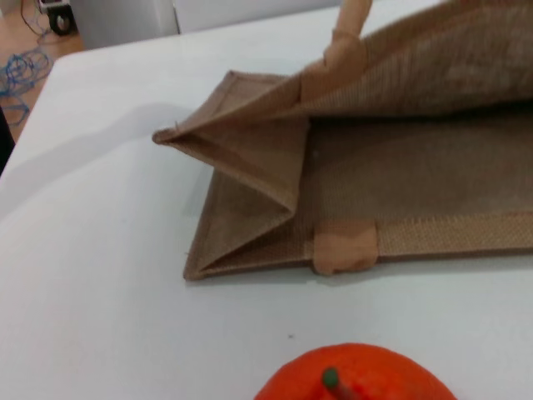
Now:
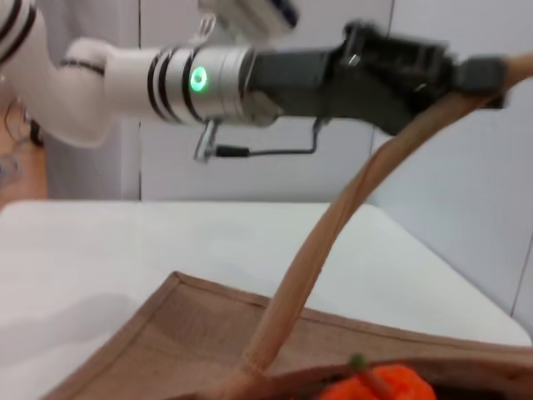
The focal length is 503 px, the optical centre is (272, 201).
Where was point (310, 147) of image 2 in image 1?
out of view
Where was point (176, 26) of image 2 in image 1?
out of view
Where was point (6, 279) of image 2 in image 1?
[82, 112]
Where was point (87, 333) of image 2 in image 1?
hidden
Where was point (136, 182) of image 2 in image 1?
[171, 15]
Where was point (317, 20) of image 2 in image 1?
out of view
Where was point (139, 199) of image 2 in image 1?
[178, 33]
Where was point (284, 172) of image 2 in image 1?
out of view
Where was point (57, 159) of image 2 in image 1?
[88, 20]
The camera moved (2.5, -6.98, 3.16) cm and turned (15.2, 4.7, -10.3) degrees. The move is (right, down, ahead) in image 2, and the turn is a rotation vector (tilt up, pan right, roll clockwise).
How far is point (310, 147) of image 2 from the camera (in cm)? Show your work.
Same point in image 1: out of view, so can't triangulate
Depth by eye ≈ 82.8 cm
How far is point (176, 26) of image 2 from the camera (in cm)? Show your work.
Same point in image 1: out of view, so can't triangulate
Depth by eye ≈ 72.0 cm
